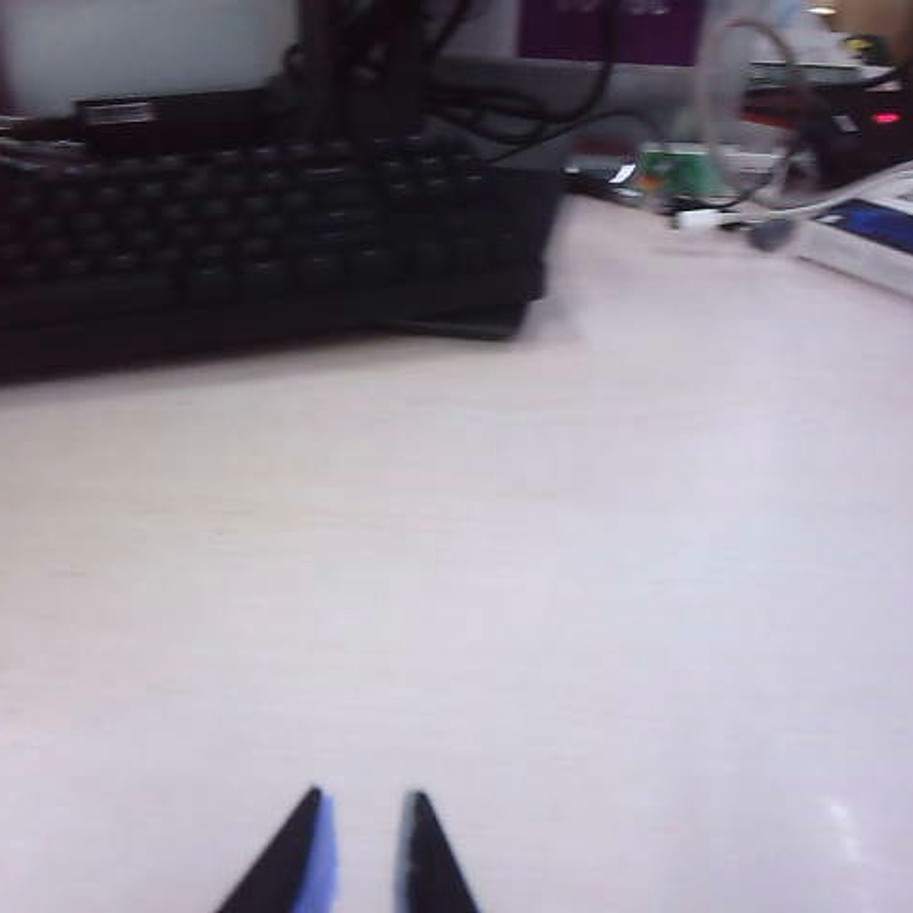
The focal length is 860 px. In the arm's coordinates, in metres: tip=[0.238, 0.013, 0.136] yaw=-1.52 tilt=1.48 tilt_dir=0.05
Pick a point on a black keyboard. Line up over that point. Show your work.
Black keyboard: at (170, 246)
Going straight down, the gripper lands: below the image
Gap right in the image ≈ -0.122 m
Gap up in the image ≈ 0.318 m
Image right, in the arm's axes = (cos(yaw), sin(yaw)) = (cos(-1.52), sin(-1.52)) = (0.051, -0.999)
Image up, in the arm's axes = (-sin(yaw), cos(yaw)) = (0.999, 0.051)
Move = gap right · image right + gap up · image up = -0.122 · (0.051, -0.999) + 0.318 · (0.999, 0.051) = (0.311, 0.138) m
New position = tip + move = (0.238, 0.013) + (0.311, 0.138) = (0.549, 0.151) m
Distance to move = √(0.311² + 0.138²) = 0.340 m
Lined up before the move (within 0.02 m)? 0.340 ≥ 0.02, so no
